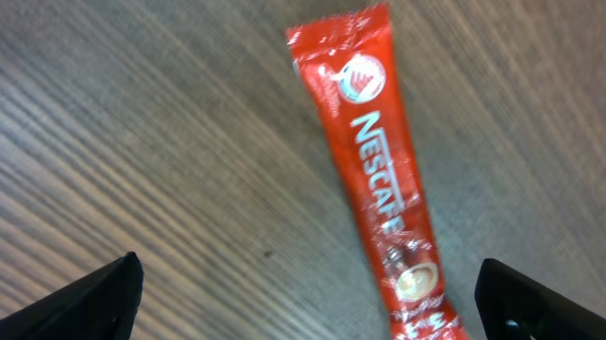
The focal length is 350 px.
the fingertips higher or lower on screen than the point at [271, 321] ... Higher.
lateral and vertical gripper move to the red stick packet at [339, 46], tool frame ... Right by 0.4 in, up by 2.2 in.
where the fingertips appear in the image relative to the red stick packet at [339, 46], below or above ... Below.
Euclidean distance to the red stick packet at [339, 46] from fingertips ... 2.7 in.
